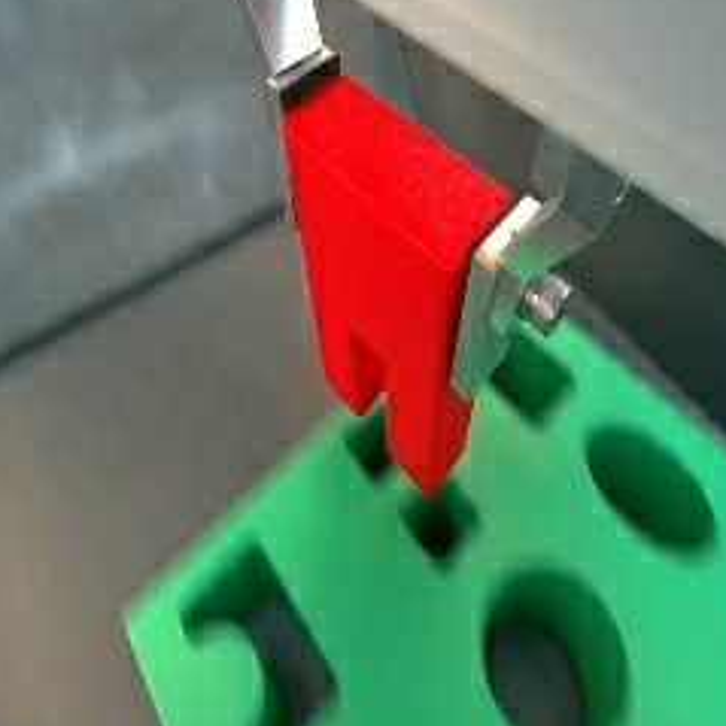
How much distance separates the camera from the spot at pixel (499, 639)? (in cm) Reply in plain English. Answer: The spot at pixel (499, 639) sits about 22.0 cm away.
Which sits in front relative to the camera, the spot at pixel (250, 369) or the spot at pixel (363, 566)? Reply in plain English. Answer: The spot at pixel (363, 566), by the look of it.
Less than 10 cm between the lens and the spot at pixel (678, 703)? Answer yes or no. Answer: No.
